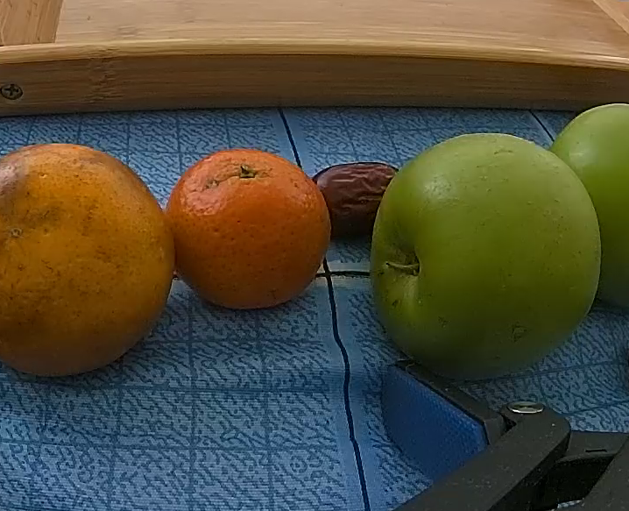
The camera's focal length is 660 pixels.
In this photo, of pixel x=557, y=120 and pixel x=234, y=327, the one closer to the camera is pixel x=234, y=327.
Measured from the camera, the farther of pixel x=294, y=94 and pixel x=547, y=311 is pixel x=294, y=94.
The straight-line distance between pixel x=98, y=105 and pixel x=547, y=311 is 16 centimeters.
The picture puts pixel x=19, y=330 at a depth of 12 centimeters.
